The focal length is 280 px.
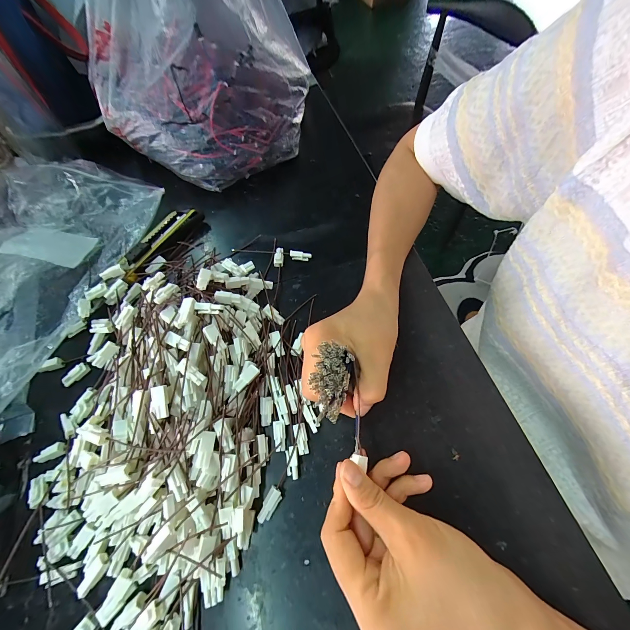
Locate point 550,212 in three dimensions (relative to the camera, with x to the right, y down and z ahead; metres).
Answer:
(0.173, -0.075, 0.207)

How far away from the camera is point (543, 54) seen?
18.9 cm

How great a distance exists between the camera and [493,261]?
1.969ft

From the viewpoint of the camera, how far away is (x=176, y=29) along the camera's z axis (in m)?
0.311

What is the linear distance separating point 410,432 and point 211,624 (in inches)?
7.92

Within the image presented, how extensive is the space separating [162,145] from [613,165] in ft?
1.448

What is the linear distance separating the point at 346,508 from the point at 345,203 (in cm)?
35.1

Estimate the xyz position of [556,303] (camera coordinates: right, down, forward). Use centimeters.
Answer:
(18.2, -0.9, 21.2)

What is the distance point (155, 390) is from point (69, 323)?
173mm

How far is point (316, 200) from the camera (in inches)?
15.79

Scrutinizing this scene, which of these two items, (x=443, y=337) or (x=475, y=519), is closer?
(x=475, y=519)

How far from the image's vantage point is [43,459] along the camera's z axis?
251 mm

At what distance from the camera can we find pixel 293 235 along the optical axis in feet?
1.192

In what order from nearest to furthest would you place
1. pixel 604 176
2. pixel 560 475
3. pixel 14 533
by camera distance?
pixel 604 176 < pixel 14 533 < pixel 560 475

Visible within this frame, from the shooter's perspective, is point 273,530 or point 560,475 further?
point 560,475

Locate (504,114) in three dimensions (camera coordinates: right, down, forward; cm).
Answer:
(14.9, -15.8, 22.2)

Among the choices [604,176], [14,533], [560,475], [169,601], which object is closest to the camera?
[604,176]

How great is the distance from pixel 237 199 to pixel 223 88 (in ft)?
0.410

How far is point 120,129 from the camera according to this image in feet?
1.214

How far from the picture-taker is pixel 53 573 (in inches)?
8.33

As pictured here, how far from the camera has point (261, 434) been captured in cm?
24.6

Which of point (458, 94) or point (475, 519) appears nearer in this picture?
point (475, 519)

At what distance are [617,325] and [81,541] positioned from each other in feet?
1.342
